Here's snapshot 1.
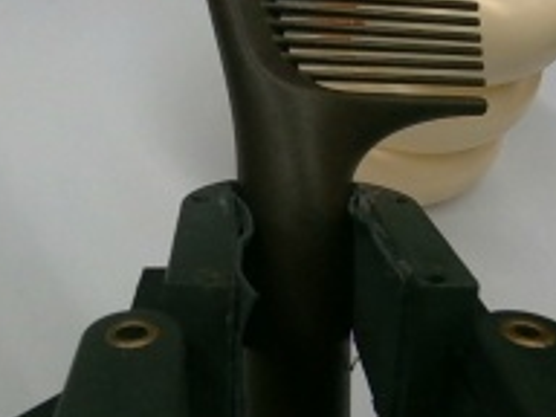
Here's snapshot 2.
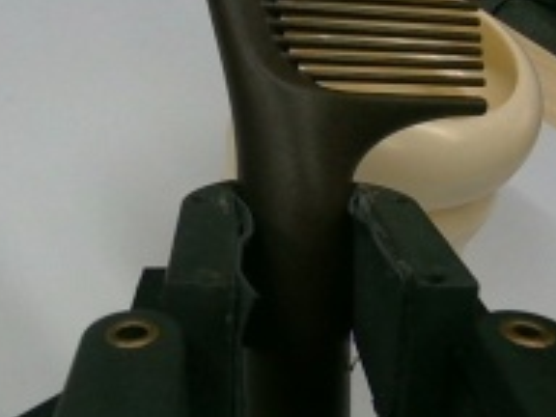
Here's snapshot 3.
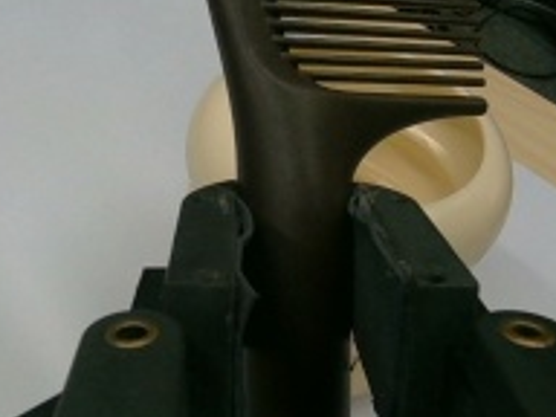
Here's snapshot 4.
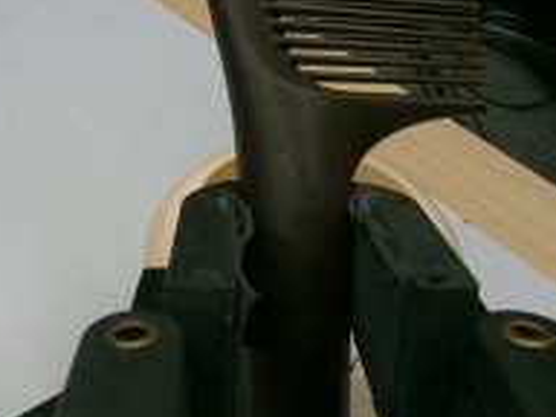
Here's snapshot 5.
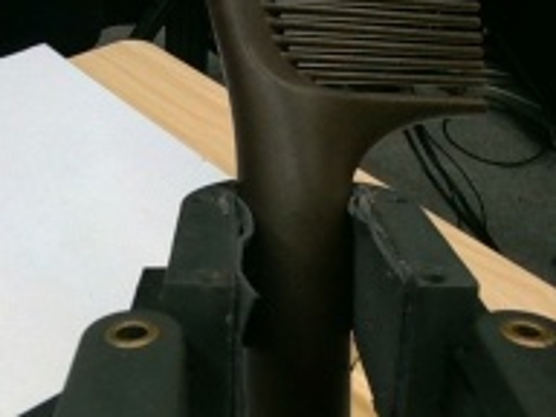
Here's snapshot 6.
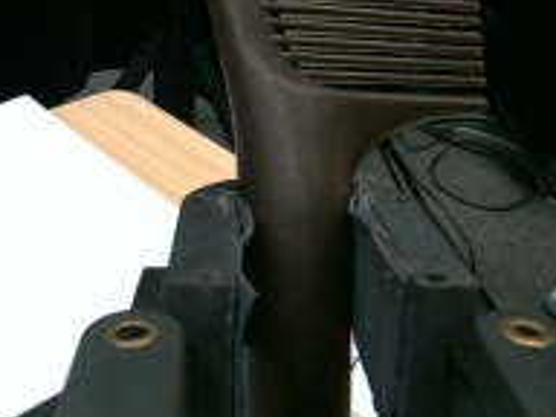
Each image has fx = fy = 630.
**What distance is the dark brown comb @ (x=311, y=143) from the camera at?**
about 9.3 cm

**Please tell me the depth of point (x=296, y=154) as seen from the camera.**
about 9.3 cm

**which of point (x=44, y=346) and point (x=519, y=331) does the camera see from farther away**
point (x=44, y=346)

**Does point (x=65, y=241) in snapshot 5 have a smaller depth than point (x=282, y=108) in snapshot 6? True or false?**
false

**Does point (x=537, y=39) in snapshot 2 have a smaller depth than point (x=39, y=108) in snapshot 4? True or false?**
false

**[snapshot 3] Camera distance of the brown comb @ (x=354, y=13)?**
about 10.1 cm

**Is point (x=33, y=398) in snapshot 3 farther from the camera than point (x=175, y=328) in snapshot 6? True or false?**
true

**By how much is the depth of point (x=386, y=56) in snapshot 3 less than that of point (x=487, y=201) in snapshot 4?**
28.6 cm

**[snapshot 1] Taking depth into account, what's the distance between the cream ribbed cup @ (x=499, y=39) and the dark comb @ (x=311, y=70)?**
about 11.9 cm

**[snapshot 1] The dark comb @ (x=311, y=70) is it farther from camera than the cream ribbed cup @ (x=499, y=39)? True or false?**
false

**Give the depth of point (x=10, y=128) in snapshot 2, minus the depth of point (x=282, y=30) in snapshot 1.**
19.2 cm

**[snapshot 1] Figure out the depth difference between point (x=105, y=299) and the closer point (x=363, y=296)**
about 12.6 cm

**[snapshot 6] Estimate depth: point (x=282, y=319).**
about 9.4 cm

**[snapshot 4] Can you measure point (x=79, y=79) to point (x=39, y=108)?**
about 3.7 cm

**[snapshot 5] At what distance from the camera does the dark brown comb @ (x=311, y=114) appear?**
about 9.2 cm

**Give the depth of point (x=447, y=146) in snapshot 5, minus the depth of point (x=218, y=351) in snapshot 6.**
156.6 cm

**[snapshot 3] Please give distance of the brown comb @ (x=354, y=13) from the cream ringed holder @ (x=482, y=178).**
about 9.7 cm

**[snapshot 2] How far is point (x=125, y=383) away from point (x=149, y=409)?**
about 0.4 cm

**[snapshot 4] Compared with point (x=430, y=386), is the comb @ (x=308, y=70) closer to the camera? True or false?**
false

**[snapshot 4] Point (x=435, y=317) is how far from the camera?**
about 7.4 cm

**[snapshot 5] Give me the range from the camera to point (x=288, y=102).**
about 9.2 cm

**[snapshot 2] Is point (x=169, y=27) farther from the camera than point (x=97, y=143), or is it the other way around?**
point (x=169, y=27)

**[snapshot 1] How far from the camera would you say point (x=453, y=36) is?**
about 10.3 cm

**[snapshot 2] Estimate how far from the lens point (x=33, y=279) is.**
about 24.0 cm

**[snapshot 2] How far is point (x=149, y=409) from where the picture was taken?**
about 5.7 cm

